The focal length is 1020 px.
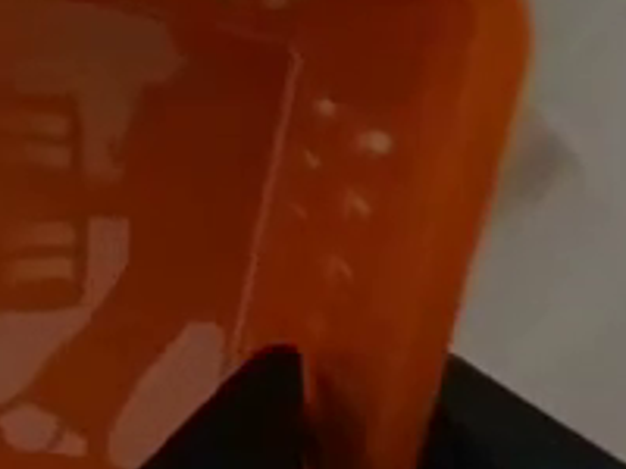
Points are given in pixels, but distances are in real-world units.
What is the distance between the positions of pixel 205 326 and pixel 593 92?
9.1cm

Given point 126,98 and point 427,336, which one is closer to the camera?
point 427,336

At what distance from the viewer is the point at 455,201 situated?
0.282 feet

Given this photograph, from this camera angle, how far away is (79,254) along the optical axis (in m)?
0.158

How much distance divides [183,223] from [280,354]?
57mm

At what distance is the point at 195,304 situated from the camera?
0.158 m

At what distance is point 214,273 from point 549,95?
0.264ft

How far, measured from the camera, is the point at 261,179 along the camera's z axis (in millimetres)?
151

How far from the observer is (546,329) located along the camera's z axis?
0.686ft

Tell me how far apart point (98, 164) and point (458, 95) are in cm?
8.3

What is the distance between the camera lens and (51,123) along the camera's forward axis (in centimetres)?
15.3

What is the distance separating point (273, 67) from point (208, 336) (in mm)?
44

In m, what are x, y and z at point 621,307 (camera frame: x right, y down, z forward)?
(0.062, 0.015, 0.209)

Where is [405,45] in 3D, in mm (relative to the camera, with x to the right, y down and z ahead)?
(9, -19, 100)

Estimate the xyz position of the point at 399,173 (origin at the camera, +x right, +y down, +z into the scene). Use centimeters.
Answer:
(0.8, -0.6, 9.7)

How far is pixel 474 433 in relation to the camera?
84 mm

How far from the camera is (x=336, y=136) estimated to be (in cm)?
12.2

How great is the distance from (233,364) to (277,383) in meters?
0.065

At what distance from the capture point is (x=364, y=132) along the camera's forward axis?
0.363ft
